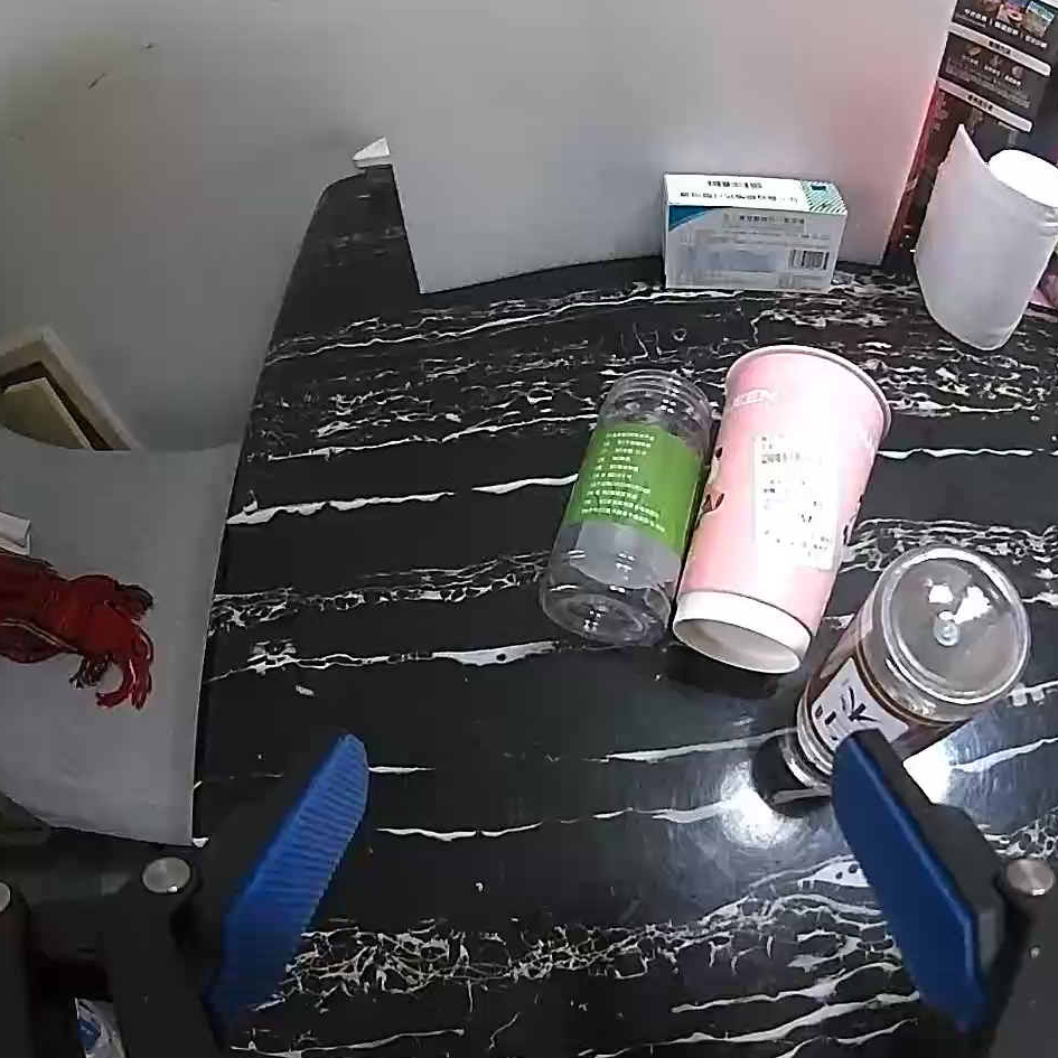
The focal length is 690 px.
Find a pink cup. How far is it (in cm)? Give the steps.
Position in the image: (804, 419)
Edge pixels: (707, 483), (848, 532)
Apparent span = sqrt((848 - 707)^2 + (532 - 483)^2) = 149 px
True span ≈ 6.7 cm
Depth = focal length * true span / apparent span = 690 * 6.7 / 149 = 31.0 cm
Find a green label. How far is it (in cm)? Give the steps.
Position in the image: (636, 475)
Edge pixels: (581, 466), (694, 496)
Apparent span = sqrt((694 - 581)^2 + (496 - 466)^2) = 117 px
True span ≈ 5.4 cm
Depth = focal length * true span / apparent span = 690 * 5.4 / 117 = 31.8 cm
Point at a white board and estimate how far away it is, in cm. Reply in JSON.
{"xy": [543, 75], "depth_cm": 34.5}
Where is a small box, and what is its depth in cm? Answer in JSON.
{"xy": [741, 232], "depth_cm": 41.9}
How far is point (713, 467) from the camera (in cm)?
31.9
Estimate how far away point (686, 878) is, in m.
0.275
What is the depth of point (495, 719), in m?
0.315
